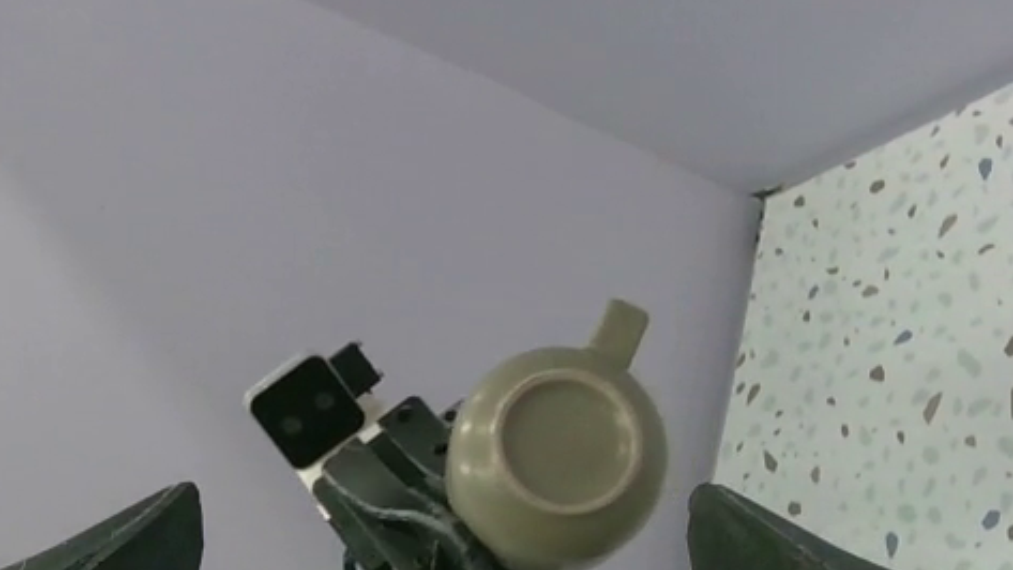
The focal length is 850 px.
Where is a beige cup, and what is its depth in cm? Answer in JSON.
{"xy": [555, 466], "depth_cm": 22.3}
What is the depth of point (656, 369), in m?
0.99
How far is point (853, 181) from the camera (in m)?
0.86
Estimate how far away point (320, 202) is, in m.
0.88
